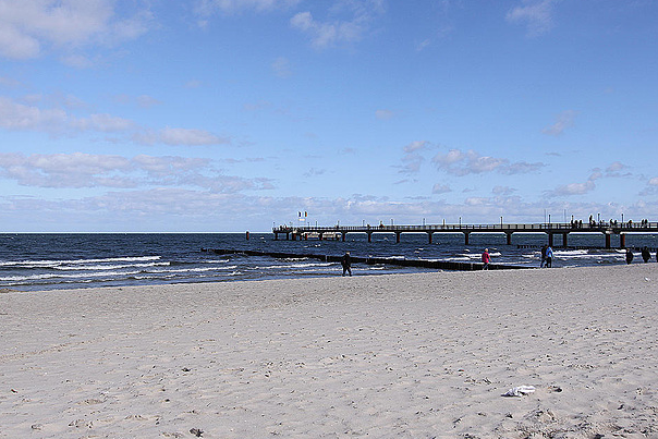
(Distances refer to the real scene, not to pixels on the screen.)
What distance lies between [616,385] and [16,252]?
6976cm

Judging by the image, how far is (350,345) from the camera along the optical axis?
822 centimetres

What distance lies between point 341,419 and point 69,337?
7.00 m

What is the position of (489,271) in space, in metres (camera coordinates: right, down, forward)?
(7.84, 2.56, 26.33)

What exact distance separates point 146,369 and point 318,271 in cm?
2708

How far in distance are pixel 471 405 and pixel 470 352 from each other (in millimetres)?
2490

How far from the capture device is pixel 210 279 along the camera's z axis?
28.7 m

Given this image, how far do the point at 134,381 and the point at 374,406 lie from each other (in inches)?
116

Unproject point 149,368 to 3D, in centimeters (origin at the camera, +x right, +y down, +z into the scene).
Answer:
(-232, 193, 703)

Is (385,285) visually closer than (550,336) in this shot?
No

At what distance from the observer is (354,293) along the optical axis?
57.2 ft

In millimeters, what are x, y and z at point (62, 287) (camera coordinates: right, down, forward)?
(-12163, 3091, 24821)

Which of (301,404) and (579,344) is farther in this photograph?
(579,344)

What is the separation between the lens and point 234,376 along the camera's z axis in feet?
21.1

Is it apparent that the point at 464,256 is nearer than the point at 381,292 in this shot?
No

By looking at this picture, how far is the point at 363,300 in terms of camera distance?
15.3 meters

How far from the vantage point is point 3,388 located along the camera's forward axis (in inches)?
245

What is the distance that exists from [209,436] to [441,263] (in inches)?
1251

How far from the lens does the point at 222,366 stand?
7.01 metres

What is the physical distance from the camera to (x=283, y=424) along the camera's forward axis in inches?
185

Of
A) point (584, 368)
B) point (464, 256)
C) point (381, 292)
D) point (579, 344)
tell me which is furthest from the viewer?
point (464, 256)

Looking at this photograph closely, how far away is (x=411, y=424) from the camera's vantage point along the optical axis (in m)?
4.64

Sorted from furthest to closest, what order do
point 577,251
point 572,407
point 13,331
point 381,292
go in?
1. point 577,251
2. point 381,292
3. point 13,331
4. point 572,407
